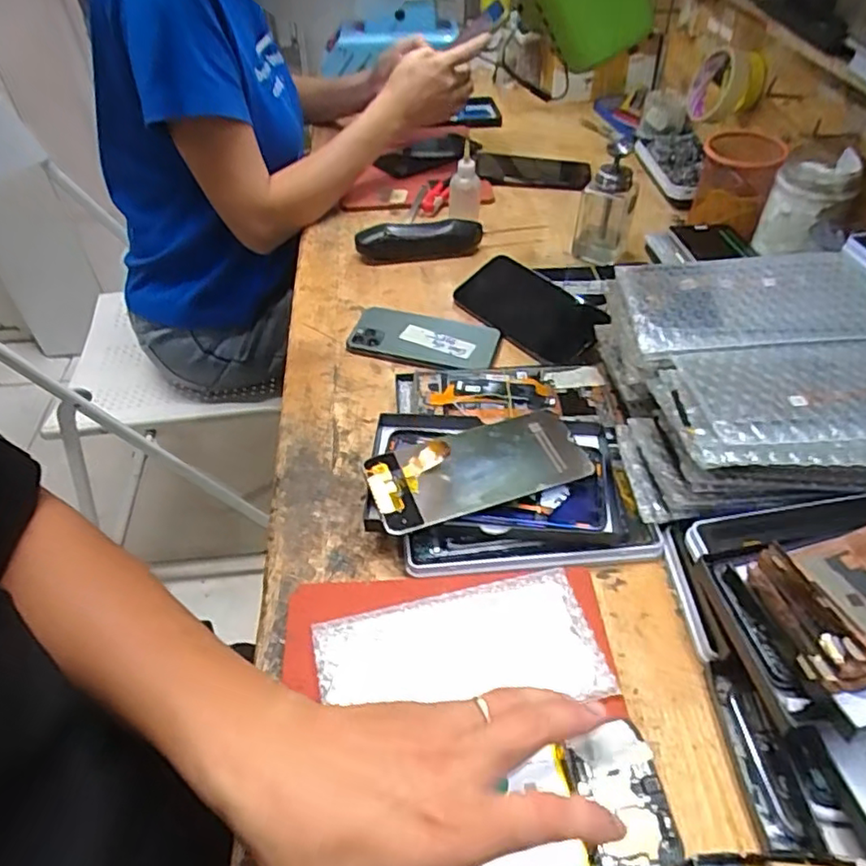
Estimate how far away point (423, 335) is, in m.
0.596
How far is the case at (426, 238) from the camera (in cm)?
70.3
